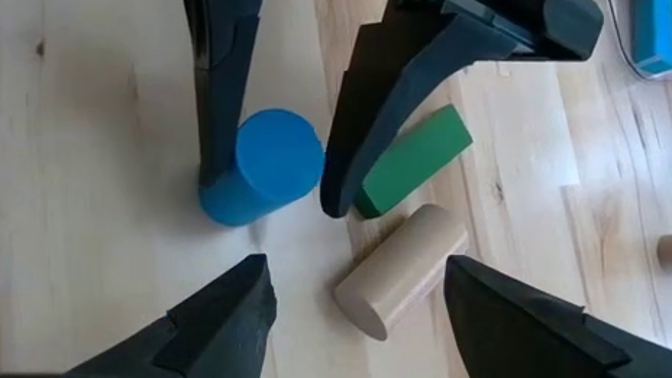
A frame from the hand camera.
[INFO] distance camera to point (249, 51) (metres): 0.130
[INFO] distance from camera to point (168, 118) (metres): 0.191
[INFO] measured distance point (133, 129) to point (533, 330) (metres): 0.162
[INFO] camera range to point (74, 204) (metres): 0.169
[INFO] point (103, 178) distance to camera (metres): 0.175
[INFO] farther from camera (point (445, 219) vs point (133, 129)): point (445, 219)
[INFO] depth at point (533, 330) (metres): 0.074
